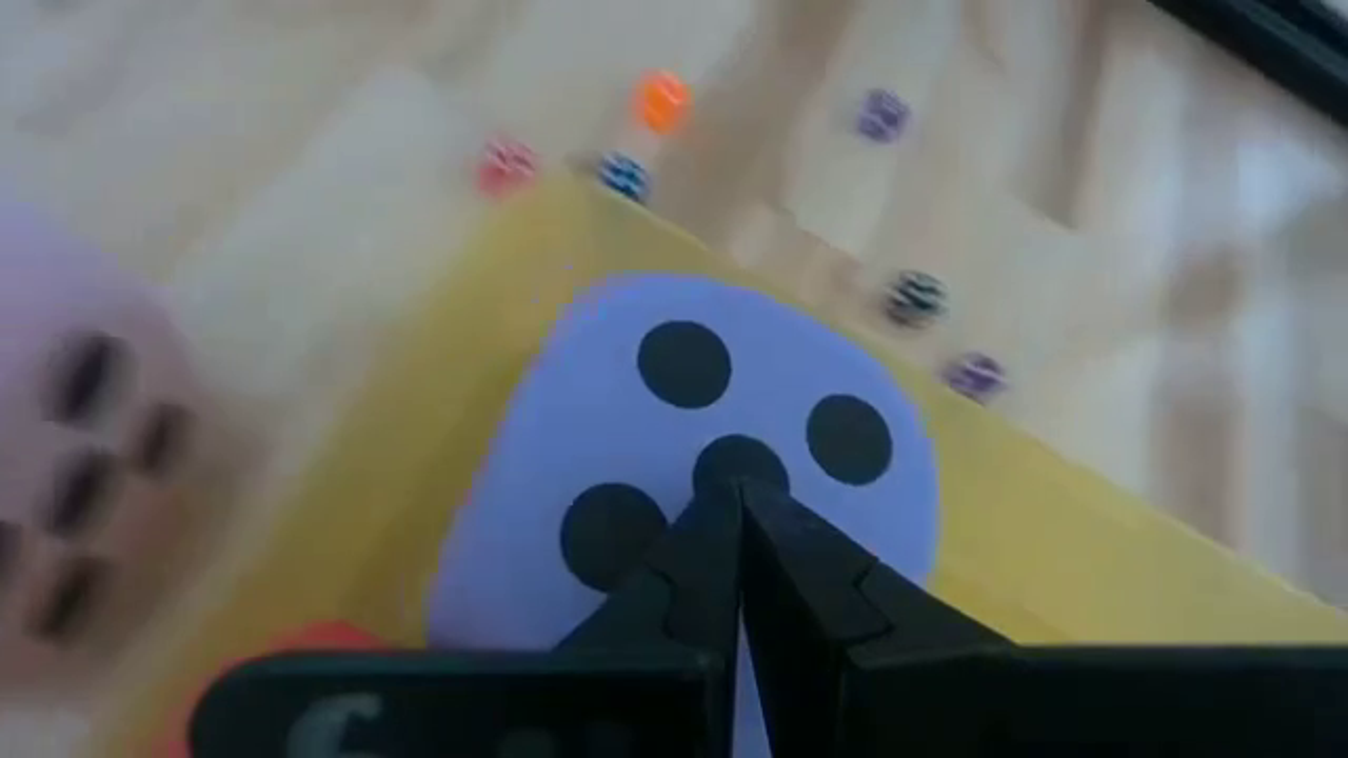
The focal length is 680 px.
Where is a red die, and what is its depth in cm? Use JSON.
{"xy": [508, 167], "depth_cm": 21.6}
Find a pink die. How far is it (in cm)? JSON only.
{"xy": [100, 424], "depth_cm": 12.3}
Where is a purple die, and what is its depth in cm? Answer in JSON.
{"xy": [881, 118], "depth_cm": 27.7}
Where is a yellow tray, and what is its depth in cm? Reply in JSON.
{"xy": [1068, 565], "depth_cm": 23.2}
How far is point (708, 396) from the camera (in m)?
0.120
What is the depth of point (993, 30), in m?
0.331
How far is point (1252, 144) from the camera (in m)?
0.370
